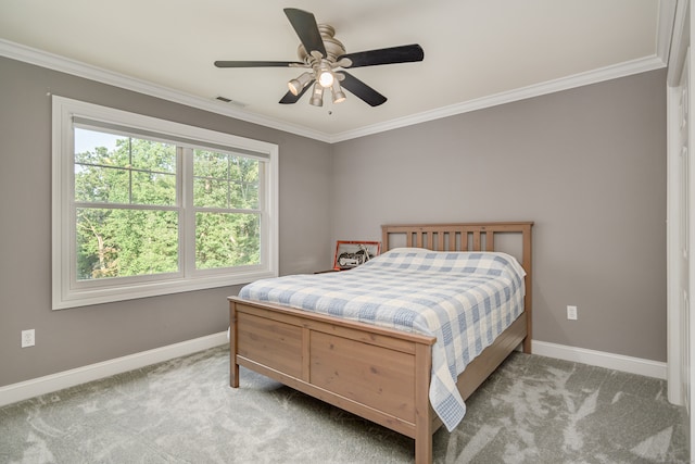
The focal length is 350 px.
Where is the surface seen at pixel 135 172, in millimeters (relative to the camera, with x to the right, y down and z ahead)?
(-1823, -513, 2990)

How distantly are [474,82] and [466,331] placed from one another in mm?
2168

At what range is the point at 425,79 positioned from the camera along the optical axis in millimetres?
2928

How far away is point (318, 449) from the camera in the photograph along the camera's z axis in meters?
1.82

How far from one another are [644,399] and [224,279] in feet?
11.5

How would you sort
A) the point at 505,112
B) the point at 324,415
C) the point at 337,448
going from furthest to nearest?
the point at 505,112 → the point at 324,415 → the point at 337,448

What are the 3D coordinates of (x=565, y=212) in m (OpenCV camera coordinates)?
(1.87, -0.17, 3.00)

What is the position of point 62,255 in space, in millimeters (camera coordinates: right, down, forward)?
(-2083, 175, 2545)

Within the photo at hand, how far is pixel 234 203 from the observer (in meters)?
3.73

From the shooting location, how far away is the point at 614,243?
109 inches

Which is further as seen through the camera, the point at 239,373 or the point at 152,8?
the point at 239,373

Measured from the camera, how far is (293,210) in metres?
4.25

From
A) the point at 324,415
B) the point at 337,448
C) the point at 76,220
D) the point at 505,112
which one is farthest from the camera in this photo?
the point at 505,112

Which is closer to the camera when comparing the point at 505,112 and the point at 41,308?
the point at 41,308

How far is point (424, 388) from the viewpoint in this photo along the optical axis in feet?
5.18

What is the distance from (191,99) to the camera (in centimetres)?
327

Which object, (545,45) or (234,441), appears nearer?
(234,441)

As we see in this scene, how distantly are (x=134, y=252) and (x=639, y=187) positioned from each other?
13.5 ft

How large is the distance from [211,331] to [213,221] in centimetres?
111

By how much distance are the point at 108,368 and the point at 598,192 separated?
4.18 metres

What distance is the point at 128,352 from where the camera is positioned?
9.46 feet

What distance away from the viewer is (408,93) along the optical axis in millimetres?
3230

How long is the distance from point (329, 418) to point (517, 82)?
119 inches
